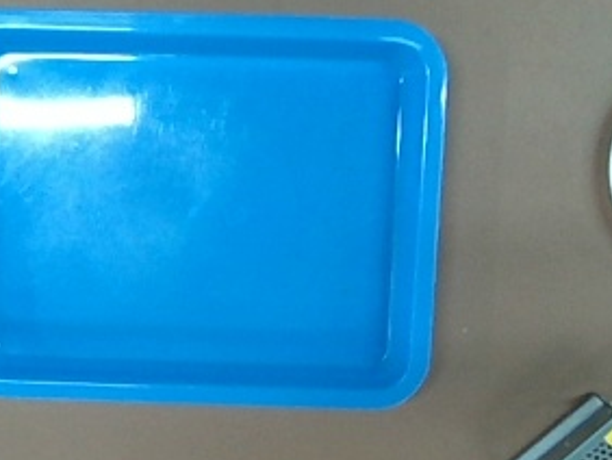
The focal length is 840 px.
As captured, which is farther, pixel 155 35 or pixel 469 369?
pixel 469 369

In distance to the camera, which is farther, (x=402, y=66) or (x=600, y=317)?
(x=600, y=317)

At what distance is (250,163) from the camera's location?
23.49 inches

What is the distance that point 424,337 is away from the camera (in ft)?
1.945

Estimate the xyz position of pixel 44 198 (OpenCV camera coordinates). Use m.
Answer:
(-0.185, -0.022, 0.584)

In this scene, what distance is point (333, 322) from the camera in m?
0.611

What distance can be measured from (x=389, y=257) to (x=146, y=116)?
19.9cm

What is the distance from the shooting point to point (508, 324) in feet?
2.043

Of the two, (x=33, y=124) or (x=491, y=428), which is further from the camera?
(x=491, y=428)

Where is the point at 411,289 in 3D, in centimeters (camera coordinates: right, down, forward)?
(7.2, 4.2, 59.3)

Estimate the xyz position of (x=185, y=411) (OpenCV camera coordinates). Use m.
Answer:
(-0.089, 0.133, 0.606)

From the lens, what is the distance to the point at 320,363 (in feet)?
2.007

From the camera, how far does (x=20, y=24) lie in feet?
1.795

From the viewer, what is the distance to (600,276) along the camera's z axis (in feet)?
2.053

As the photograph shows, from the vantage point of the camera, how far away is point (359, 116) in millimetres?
601

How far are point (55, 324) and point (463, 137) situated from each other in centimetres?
32.0

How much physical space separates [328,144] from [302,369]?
0.162m

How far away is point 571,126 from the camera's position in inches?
24.23

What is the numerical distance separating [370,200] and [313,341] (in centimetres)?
10.9

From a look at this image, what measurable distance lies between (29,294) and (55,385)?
0.070 metres

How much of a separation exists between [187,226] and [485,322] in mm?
226
